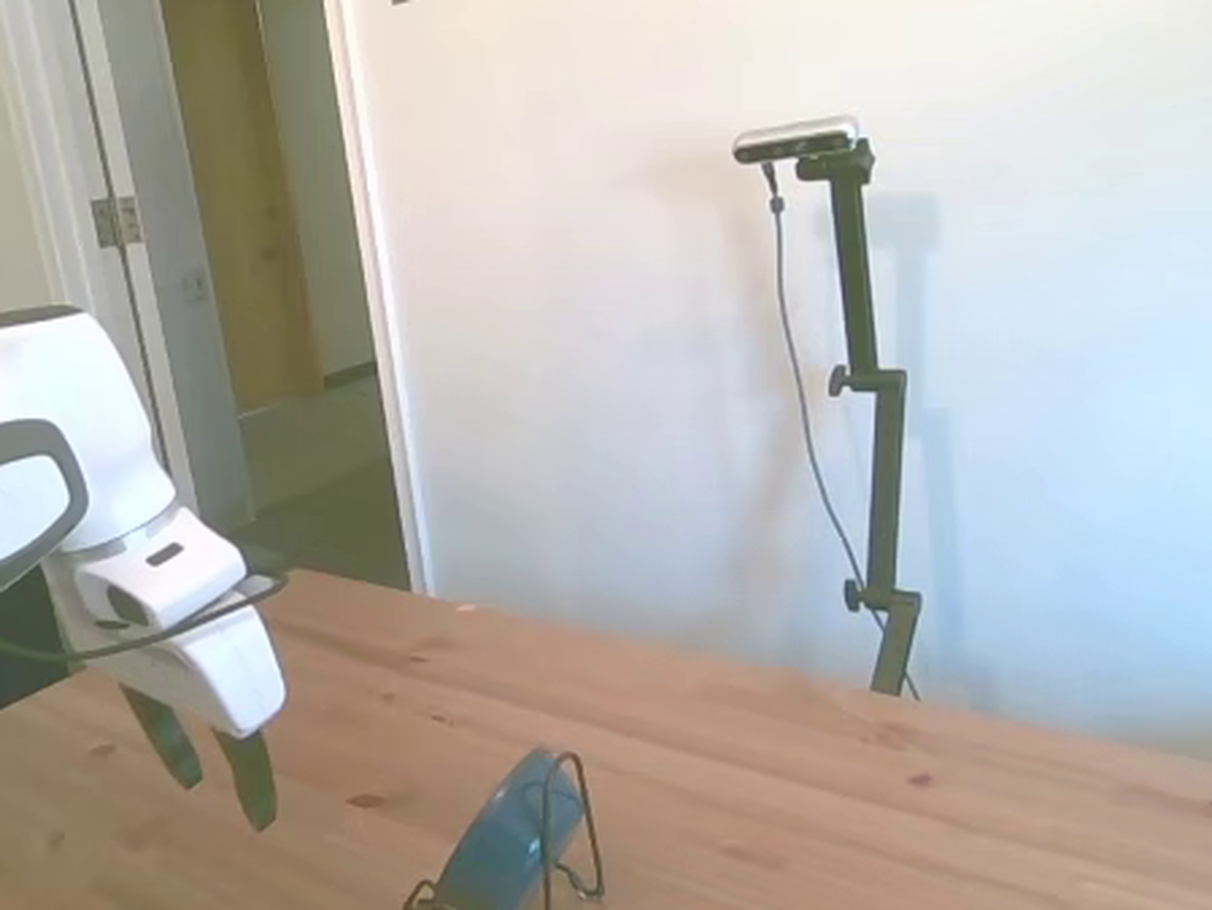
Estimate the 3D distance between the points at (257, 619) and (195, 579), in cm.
4.5
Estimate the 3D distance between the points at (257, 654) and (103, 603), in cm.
9.2
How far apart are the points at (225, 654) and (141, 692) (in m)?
0.151
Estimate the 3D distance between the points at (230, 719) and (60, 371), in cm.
21.5
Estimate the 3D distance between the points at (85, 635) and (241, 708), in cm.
16.8
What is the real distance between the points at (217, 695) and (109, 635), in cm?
12.3
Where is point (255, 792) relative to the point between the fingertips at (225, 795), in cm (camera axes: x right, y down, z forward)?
2.9, -1.7, -4.7
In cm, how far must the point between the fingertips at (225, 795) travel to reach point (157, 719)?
6.9
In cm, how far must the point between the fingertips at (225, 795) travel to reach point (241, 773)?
7.2
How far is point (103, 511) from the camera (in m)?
0.594
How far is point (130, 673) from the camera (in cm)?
67.9
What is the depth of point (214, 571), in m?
0.595
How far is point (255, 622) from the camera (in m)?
0.606
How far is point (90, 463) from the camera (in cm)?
58.1
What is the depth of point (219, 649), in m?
0.589
